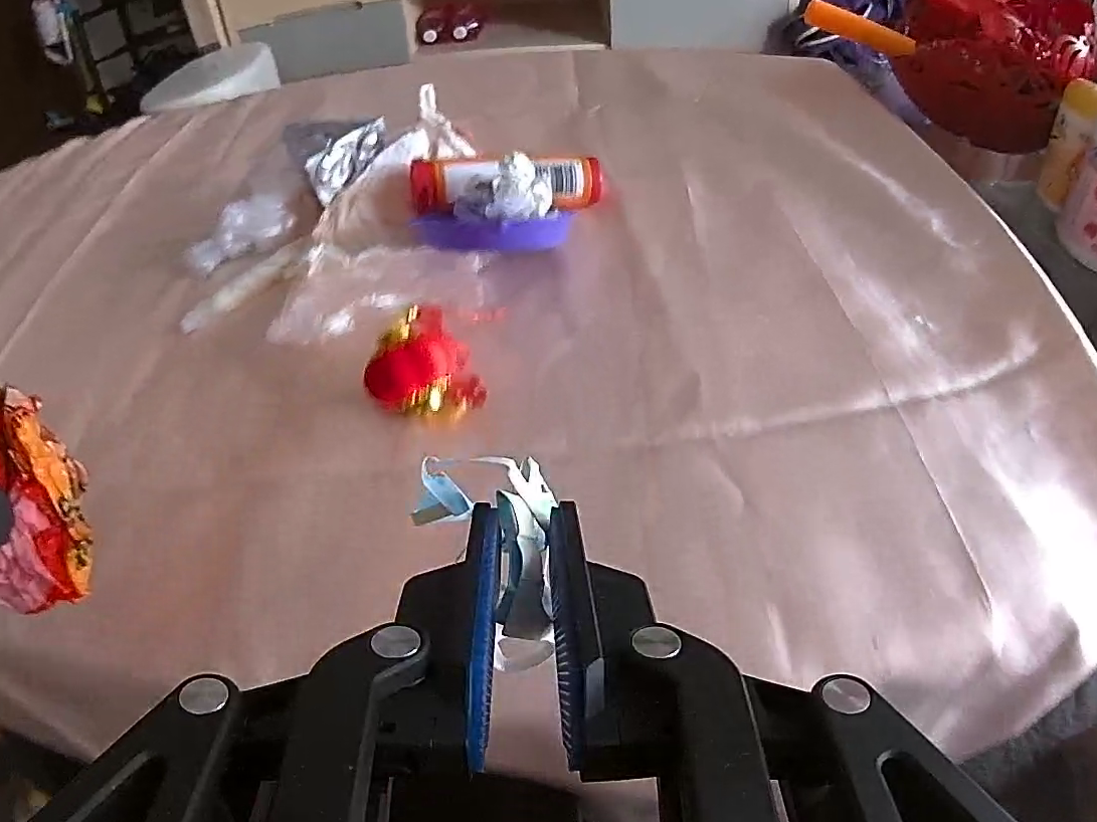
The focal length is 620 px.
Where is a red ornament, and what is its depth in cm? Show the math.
Pixel: (418, 367)
Opposite edges: (388, 329), (449, 415)
Span in the image = sqrt((449 - 388)**2 + (415 - 329)**2) = 105 px
Actual span ~ 4.0 cm
Distance from the camera = focal length * actual span / span in the image = 620 * 4.0 / 105 = 23.6 cm
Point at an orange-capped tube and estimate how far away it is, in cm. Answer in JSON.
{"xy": [570, 180], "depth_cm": 30.4}
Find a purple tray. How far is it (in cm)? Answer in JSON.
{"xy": [494, 233], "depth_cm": 25.0}
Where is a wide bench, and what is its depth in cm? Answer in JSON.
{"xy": [770, 276], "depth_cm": 27.1}
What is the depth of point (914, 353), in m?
0.229
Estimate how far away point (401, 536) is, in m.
0.198
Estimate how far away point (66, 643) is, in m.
0.171
